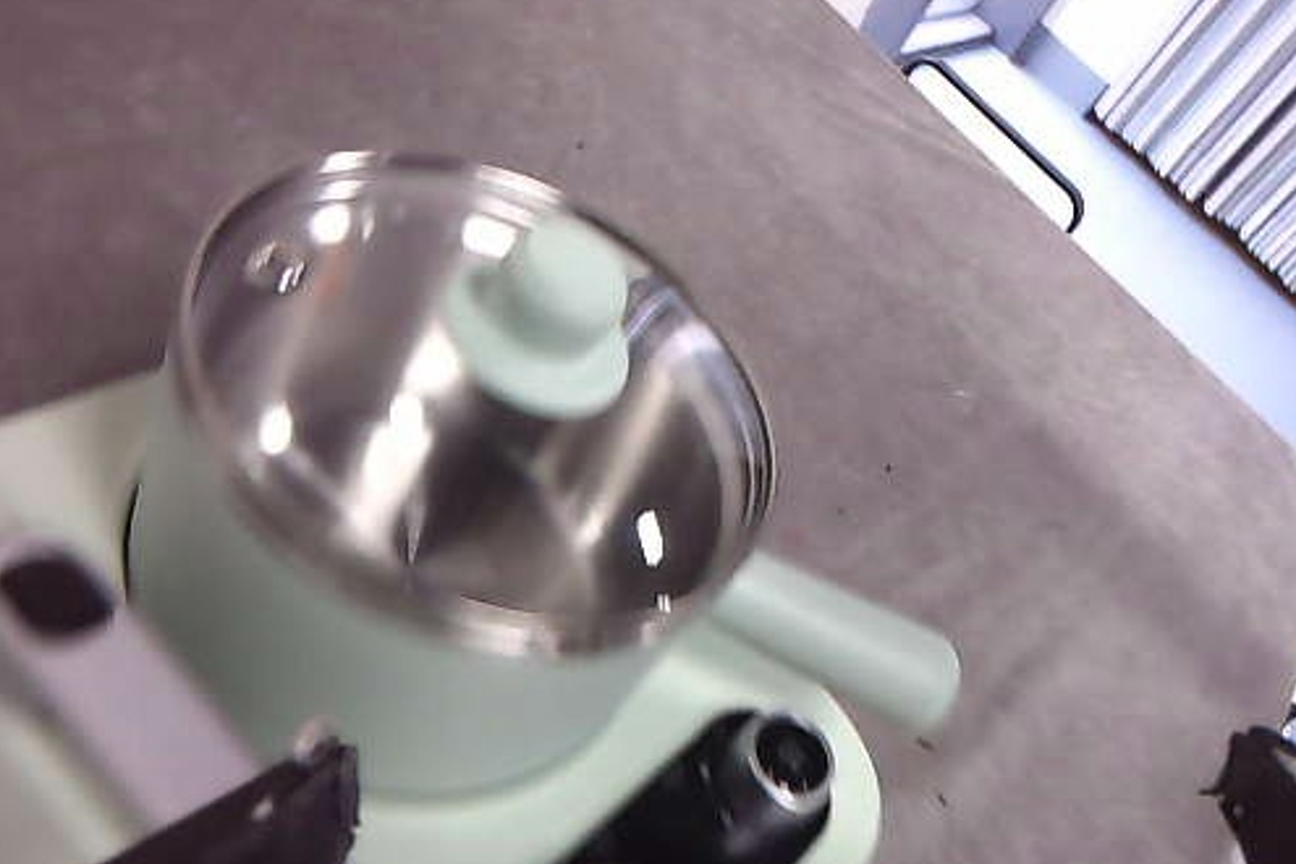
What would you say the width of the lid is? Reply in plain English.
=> Approximately 15.2 cm.
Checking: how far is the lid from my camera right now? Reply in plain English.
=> Roughly 28.9 cm.
